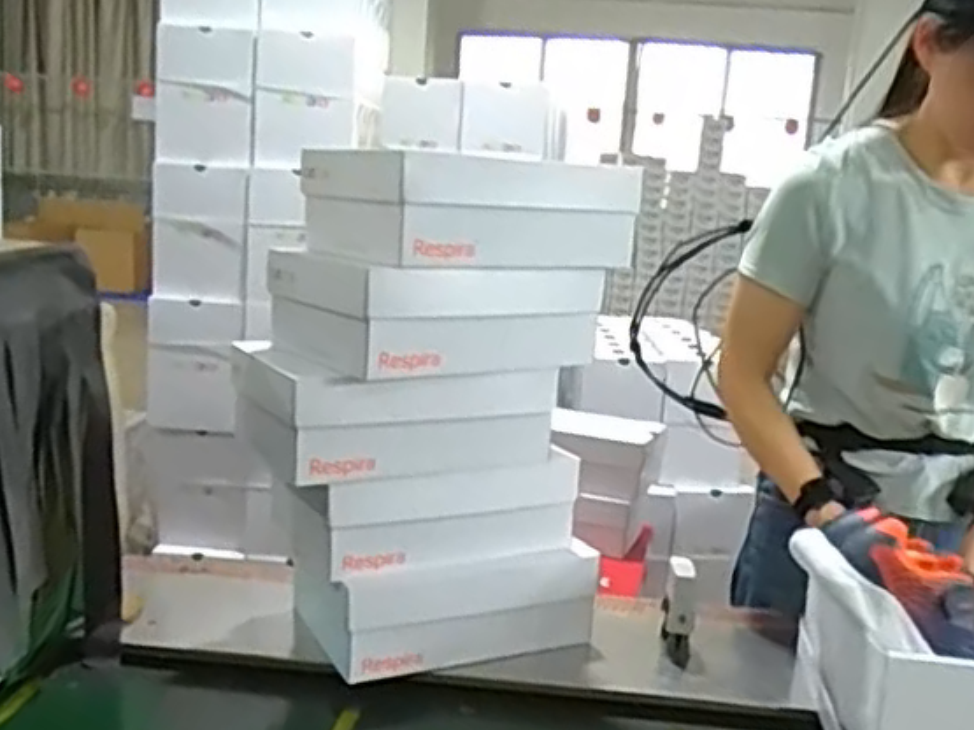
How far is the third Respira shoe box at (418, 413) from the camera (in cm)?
113.2
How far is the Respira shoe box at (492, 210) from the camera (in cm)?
112.2
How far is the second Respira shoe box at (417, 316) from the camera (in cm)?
114.1
